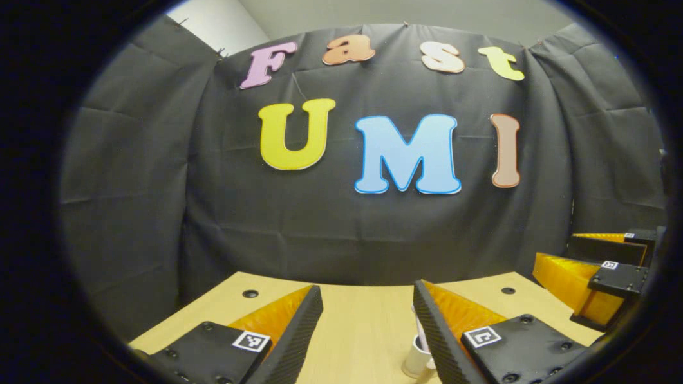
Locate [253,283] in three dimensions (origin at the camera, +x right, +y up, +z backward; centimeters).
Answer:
(-35.4, -39.7, -67.7)

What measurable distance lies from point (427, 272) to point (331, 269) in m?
0.370

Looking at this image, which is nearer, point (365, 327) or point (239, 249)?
point (365, 327)

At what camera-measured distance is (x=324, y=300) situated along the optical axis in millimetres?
599

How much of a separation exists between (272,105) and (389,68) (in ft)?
1.635

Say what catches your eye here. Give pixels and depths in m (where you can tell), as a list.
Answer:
- creased black cloth wall (140, 175)
- pale wooden desktop (359, 336): 0.396 m

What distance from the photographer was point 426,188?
2.206ft

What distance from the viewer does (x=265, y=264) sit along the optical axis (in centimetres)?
78.0

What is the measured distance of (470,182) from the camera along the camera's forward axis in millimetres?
644

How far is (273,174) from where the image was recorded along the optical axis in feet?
2.484

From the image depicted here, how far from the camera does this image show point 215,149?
795mm

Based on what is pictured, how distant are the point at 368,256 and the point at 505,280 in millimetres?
593

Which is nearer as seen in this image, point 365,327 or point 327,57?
point 365,327

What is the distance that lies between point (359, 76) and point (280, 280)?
968 millimetres

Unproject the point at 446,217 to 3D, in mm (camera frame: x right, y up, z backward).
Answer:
(375, -103, -665)

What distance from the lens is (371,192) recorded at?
2.312 feet

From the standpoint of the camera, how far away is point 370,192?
0.704 metres

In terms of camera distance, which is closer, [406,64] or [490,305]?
[490,305]
